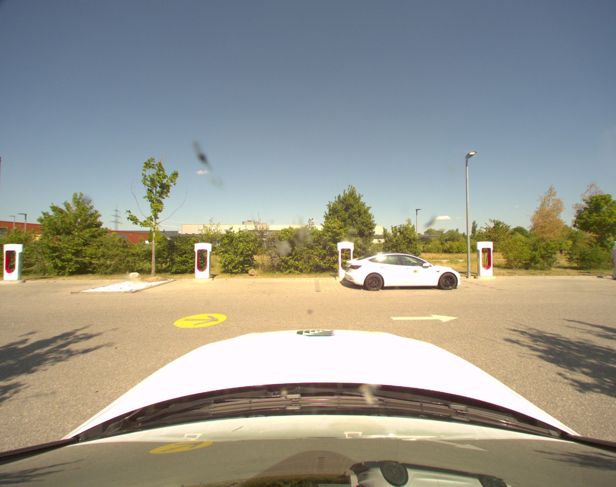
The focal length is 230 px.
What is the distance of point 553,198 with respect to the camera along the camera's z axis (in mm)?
30610

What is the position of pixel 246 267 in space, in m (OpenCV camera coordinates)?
(-3.91, 1.46, 13.70)

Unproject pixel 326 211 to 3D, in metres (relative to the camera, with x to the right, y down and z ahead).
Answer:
(1.00, -2.13, 16.24)

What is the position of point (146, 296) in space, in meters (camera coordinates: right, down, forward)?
(-5.68, 1.83, 7.87)

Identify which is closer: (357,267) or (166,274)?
(357,267)

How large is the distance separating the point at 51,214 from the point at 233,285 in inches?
684

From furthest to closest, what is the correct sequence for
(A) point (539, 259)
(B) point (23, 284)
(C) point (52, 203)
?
(C) point (52, 203) > (A) point (539, 259) > (B) point (23, 284)

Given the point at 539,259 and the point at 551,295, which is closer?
the point at 551,295

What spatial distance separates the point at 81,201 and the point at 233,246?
13.6 metres

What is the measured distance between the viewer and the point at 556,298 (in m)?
7.04

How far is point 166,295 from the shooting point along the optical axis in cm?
802

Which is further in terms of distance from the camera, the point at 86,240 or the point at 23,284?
the point at 86,240

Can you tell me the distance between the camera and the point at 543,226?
1109 inches

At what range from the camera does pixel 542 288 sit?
8.91 metres

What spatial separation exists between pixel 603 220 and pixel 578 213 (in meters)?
1.57

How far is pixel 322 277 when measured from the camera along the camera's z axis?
11468mm

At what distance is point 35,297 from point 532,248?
949 inches

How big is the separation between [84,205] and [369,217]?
21.7 meters

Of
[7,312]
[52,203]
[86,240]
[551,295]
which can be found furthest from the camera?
[52,203]

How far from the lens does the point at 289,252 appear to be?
13.3m

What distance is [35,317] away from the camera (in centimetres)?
528

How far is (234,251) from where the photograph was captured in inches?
540

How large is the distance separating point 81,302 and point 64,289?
4074 millimetres
